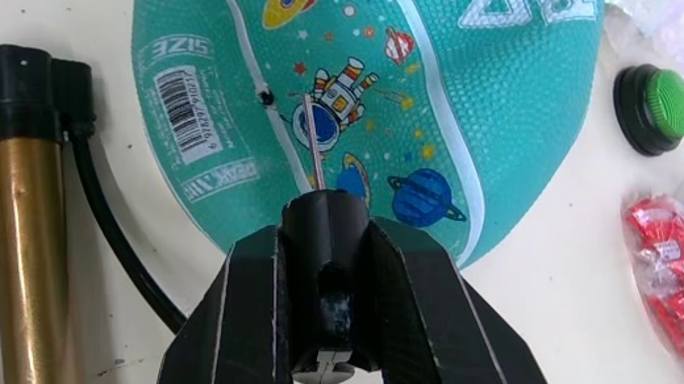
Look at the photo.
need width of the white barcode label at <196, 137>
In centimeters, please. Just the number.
1.4
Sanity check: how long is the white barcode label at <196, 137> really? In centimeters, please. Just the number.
3.2
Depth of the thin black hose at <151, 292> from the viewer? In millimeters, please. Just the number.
215
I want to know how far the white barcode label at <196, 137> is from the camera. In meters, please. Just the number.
0.171
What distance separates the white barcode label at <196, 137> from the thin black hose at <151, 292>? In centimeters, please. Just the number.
7.8
